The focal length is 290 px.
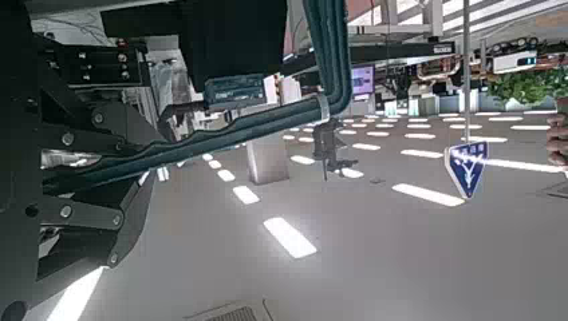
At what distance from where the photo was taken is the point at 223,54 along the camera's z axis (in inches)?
86.91

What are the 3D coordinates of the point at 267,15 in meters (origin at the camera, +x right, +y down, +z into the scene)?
(-0.135, -1.093, 2.119)

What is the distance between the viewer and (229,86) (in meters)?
2.32

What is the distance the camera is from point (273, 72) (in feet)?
8.35

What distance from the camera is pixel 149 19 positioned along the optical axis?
228.4 centimetres

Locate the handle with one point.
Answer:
(326, 54)

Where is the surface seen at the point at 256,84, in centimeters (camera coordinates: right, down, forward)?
(-24.1, -65.7, 240.4)

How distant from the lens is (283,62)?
2462mm

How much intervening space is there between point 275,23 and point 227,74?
0.55 m

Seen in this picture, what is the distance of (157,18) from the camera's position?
7.583 ft

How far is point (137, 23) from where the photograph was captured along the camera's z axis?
224.6cm

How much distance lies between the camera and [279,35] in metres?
2.28
